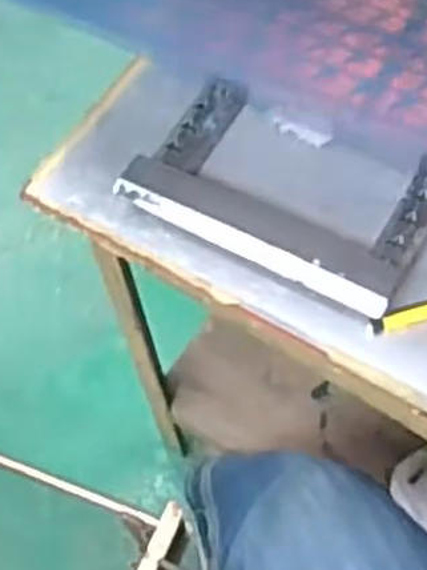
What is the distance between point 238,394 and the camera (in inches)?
37.88

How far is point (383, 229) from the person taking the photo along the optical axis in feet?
2.071

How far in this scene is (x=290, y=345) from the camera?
62.0 centimetres

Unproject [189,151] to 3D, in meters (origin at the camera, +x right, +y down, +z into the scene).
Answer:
(-0.017, -0.095, 0.672)

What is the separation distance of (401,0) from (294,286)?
218mm

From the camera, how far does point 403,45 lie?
55.5cm

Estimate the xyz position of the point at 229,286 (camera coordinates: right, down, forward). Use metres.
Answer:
(0.011, 0.001, 0.632)

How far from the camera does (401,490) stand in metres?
0.881

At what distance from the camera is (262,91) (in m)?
0.691

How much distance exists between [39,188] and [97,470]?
0.491m

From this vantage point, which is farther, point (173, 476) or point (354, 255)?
point (173, 476)

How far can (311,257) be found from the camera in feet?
1.963

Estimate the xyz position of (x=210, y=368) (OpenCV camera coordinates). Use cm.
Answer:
(-0.2, 8.4, 97.3)

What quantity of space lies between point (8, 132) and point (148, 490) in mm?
537

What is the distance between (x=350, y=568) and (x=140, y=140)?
330 mm

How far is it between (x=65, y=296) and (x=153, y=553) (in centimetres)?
45.1

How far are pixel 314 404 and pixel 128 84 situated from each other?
15.53 inches

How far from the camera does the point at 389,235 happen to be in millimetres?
627

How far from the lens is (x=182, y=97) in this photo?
70.9cm
